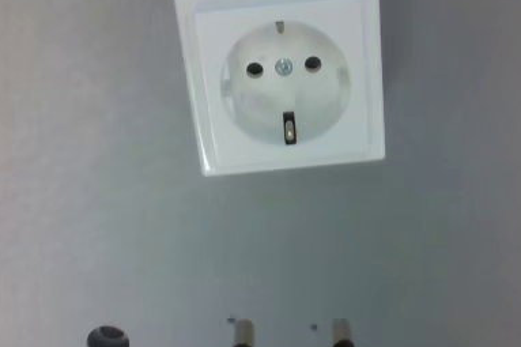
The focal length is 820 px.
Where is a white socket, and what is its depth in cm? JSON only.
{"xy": [278, 19], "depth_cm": 24.3}
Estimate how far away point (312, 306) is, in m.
0.352
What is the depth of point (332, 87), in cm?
26.6
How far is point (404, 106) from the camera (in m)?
0.310
